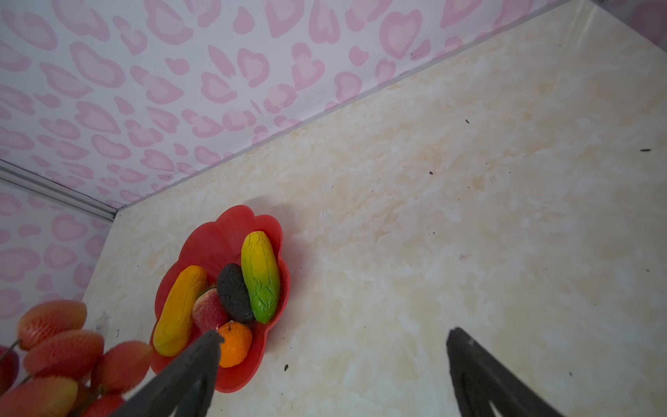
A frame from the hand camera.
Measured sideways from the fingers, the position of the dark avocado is 13.5 cm to the left.
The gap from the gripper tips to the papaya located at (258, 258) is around 25.5 cm.
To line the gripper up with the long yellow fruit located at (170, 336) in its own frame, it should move 22.1 cm to the left and 20.6 cm down.
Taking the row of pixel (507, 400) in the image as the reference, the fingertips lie above it.
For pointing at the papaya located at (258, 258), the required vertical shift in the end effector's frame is down.
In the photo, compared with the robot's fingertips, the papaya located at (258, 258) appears higher.
